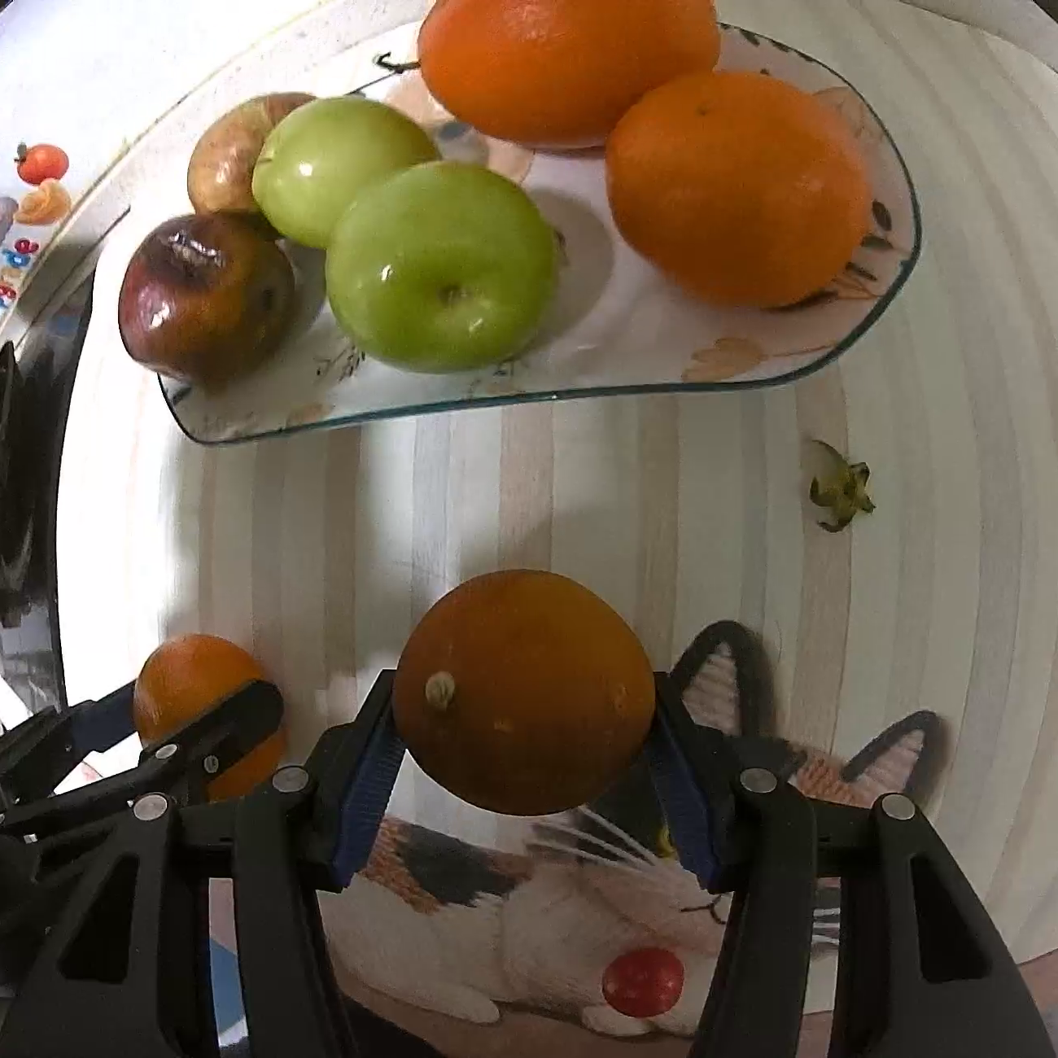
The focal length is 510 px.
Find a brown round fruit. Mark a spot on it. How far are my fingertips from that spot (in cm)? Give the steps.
Where the fingertips would meet: at (524, 691), depth ≈ 12.9 cm
Brown round fruit: at (523, 684), depth ≈ 8.5 cm
Forward = object depth − fingertip depth = 8.5 − 12.9 = -4.4 cm
Right of the fingertips ≈ -0.1 cm
Down from the fingertips ≈ -1.4 cm
Distance = √(forward² + right² + down²) = √((-4.4)² + (-0.1)² + (-1.4)²) = 4.6 cm
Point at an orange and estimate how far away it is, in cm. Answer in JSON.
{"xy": [736, 181], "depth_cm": 6.9}
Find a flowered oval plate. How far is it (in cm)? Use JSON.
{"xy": [618, 332], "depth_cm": 11.9}
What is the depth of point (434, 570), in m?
0.147
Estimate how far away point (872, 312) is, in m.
0.083
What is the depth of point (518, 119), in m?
0.093
